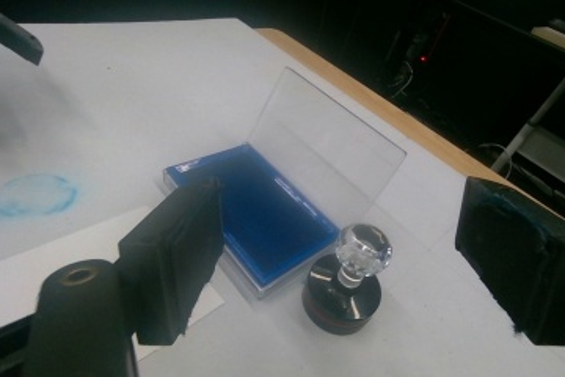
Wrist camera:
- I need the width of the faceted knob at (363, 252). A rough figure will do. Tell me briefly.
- Best guess: 31 millimetres.
